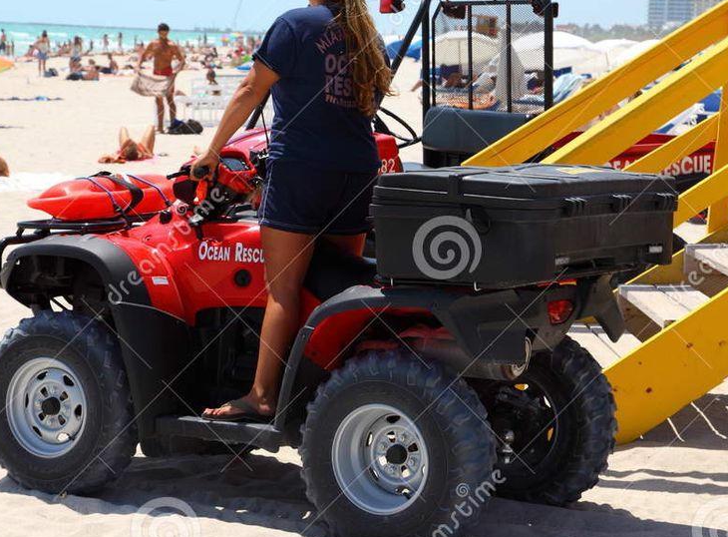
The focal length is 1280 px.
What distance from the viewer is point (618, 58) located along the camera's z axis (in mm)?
28642

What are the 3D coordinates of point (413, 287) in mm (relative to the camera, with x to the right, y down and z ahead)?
(169, 67, 4393)

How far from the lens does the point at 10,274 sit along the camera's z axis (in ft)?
17.2

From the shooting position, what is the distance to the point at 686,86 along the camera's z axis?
5.40 meters

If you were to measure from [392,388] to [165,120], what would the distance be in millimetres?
20599

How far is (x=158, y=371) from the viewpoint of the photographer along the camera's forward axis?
505 cm

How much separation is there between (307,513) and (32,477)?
1.14m

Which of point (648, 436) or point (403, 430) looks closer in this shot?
point (403, 430)

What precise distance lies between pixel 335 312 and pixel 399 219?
436 millimetres

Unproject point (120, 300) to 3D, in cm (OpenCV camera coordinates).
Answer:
(-95, 13, 499)

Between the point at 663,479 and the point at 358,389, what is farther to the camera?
the point at 663,479

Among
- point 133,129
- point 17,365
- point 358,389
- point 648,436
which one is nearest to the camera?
point 358,389

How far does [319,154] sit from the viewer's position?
4.65 meters

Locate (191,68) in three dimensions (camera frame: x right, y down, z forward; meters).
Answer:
(-8.92, -10.37, 66.27)

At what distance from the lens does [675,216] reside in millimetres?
5458

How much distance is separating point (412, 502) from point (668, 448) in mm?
2291

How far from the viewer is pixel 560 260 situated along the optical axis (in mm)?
4173

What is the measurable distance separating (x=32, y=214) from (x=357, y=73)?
31.2 feet

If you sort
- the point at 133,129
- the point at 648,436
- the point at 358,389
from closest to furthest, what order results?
the point at 358,389, the point at 648,436, the point at 133,129

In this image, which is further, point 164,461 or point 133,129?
point 133,129

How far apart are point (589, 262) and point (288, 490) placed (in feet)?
5.80

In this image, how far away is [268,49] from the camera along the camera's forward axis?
461cm

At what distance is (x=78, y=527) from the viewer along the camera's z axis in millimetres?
4802
